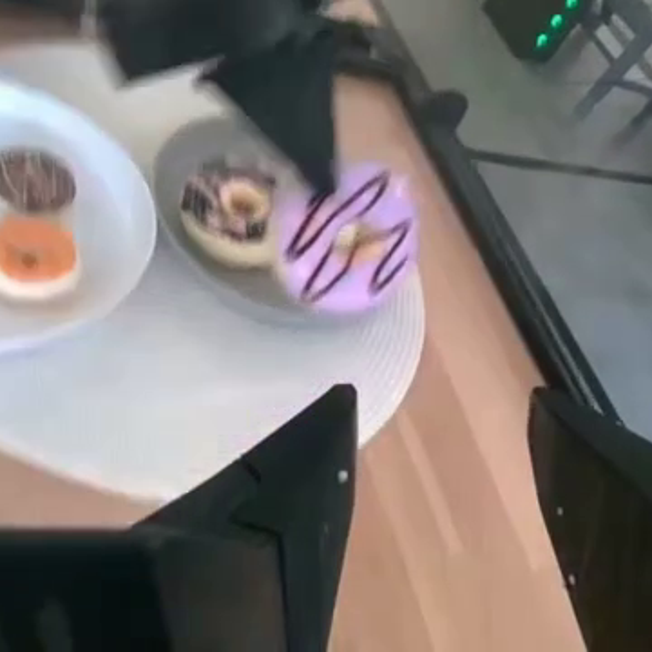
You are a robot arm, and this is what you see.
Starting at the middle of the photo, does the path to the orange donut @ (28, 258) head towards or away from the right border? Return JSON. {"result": "away from"}
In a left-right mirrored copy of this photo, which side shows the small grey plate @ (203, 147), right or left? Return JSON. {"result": "right"}
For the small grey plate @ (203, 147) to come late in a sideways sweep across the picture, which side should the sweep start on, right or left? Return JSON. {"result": "right"}
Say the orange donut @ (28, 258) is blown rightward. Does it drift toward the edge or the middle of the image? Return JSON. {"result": "the middle"}
